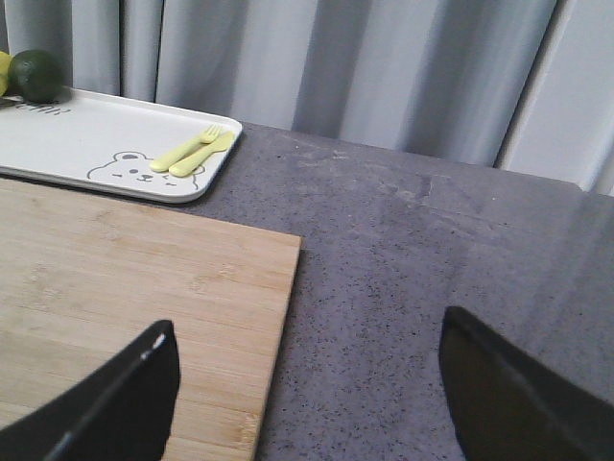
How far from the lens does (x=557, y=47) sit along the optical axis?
2.150 feet

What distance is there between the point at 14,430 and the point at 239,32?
73.9cm

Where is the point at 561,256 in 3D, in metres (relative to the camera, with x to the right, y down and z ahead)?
(0.285, 0.041, 0.527)

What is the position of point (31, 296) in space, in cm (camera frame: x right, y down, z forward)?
(-18.3, 5.2, 32.1)

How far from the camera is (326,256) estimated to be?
0.450 meters

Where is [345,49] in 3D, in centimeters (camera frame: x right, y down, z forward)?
(6.3, -25.5, 71.3)

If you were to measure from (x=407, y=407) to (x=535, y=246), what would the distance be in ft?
1.031

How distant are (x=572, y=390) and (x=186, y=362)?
25.0 cm

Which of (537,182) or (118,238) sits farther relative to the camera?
(537,182)

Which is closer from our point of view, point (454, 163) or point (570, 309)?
point (570, 309)

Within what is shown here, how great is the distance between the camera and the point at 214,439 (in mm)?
250

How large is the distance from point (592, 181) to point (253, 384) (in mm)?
654

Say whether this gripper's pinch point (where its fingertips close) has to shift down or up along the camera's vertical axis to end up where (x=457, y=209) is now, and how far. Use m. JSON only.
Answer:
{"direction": "up", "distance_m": 0.044}

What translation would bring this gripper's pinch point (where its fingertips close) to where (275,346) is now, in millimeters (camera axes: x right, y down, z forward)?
(-22, 53, 199)

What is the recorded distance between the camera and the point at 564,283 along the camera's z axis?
1.561 feet

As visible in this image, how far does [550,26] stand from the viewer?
0.663 meters

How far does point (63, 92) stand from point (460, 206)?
59.1 centimetres

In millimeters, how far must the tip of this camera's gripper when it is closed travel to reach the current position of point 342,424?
198

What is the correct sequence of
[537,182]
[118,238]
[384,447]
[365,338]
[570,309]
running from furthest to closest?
[537,182] → [570,309] → [118,238] → [365,338] → [384,447]

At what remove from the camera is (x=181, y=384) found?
0.906 ft

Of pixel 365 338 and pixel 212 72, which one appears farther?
pixel 212 72

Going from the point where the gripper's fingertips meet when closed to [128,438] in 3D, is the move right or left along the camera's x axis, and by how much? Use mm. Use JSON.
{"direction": "left", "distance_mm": 35}

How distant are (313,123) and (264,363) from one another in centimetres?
53.2

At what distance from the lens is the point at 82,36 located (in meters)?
0.723

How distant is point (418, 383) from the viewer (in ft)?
1.080

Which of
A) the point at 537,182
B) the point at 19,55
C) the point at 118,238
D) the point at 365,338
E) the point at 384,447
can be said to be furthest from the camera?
the point at 537,182

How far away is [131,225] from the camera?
0.413 m
